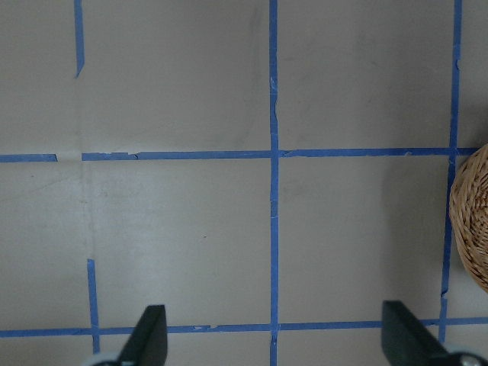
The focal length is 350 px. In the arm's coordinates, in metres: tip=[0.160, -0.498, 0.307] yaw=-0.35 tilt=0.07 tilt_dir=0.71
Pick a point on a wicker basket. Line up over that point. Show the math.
Wicker basket: pixel (468, 202)
Spot straight below the gripper: (249, 217)
Error right in the picture ~ 0.248 m
Error up in the picture ~ 0.020 m
Picture right, in the arm's axes = (cos(yaw), sin(yaw)) = (cos(-0.35), sin(-0.35)) = (0.939, -0.343)
Picture up, in the arm's axes = (-sin(yaw), cos(yaw)) = (0.343, 0.939)
Move = error right * picture right + error up * picture up = 0.248 * (0.939, -0.343) + 0.020 * (0.343, 0.939) = (0.240, -0.066) m
New position = tip + move = (0.160, -0.498) + (0.240, -0.066) = (0.400, -0.564) m
Length of the move = sqrt(0.240**2 + (-0.066)**2) = 0.249 m
Lined up already (within 0.02 m)? 0.249 >= 0.02, so no
